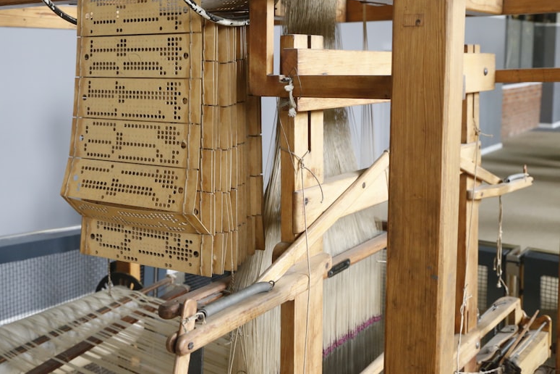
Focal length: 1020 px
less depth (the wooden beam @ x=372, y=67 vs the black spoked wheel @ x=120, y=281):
the wooden beam
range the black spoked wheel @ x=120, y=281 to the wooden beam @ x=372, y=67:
1.254 m
